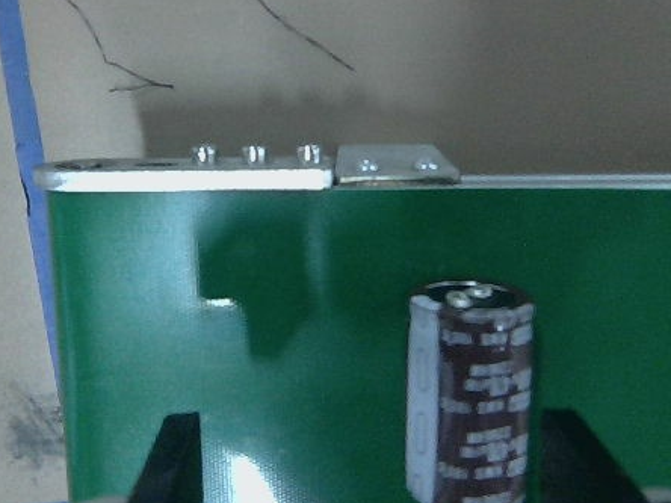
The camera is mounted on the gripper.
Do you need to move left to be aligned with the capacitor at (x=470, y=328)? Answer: Nope.
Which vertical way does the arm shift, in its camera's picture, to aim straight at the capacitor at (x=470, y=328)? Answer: Up.
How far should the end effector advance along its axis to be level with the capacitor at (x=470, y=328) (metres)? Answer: 0.016 m.
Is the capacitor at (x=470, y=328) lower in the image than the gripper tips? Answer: Nope.
